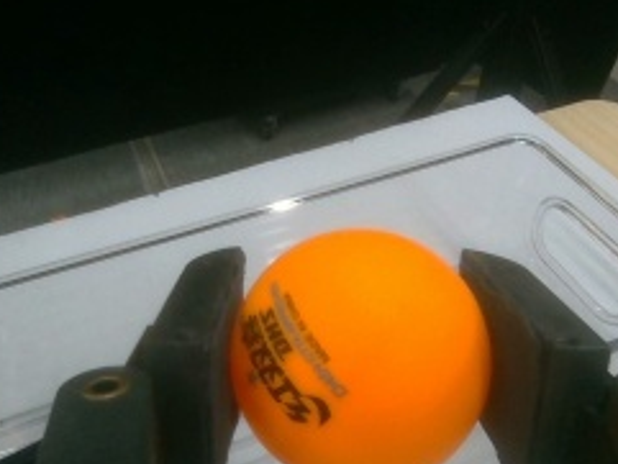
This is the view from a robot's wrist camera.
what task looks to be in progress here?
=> The gripper seems to be picking up or holding a ball.
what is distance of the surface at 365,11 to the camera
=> About 46 inches.
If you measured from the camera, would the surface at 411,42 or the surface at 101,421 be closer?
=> Pretty sure it's the surface at 101,421.
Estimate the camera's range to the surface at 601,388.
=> Roughly 3 inches from the viewpoint.
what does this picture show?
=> A close view of a printed orange ball between two dark gripper jaws, over a pale surface with a clear panel or tray.
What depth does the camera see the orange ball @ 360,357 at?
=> Roughly 3 inches from the viewpoint.
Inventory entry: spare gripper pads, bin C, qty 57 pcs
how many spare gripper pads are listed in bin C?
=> 57 pcs
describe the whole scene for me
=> An orange ball with dark printed lettering sits between two dark gripper fingers. Behind it is a pale surface with a clear, rounded-corner panel or tray on it. The background is mostly dark, with a bit of grey floor and a light wood-coloured edge at the right.
